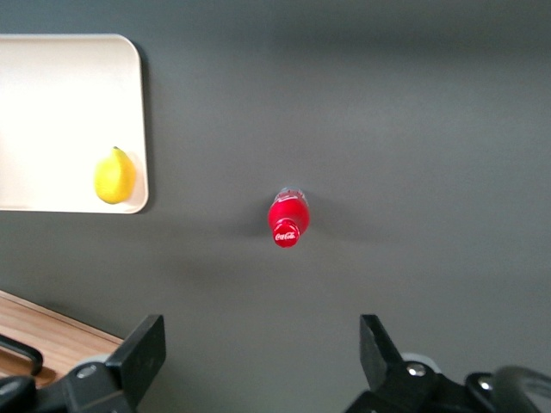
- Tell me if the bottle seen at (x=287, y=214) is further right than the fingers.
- Yes.
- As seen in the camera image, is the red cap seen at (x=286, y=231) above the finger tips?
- Yes.
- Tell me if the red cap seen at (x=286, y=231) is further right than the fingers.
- Yes.
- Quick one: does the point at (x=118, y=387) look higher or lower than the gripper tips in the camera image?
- In the camera image, the point at (x=118, y=387) appears lower than the gripper tips.
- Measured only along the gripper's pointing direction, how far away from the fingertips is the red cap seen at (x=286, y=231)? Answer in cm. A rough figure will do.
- Around 18 cm to go.
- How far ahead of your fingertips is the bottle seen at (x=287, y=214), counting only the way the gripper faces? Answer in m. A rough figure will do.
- 0.21 m from the fingertips.
